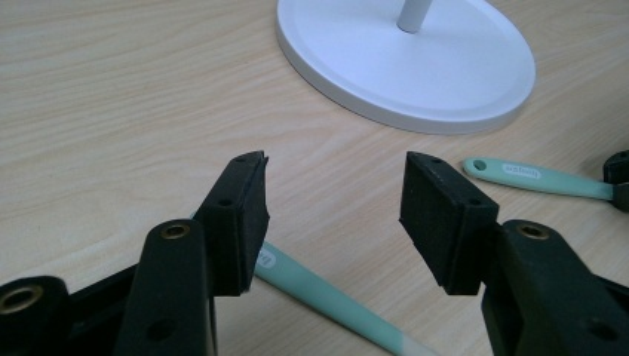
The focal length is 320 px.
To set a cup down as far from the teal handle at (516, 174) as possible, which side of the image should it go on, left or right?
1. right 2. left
2
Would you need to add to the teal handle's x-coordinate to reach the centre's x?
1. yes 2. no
2
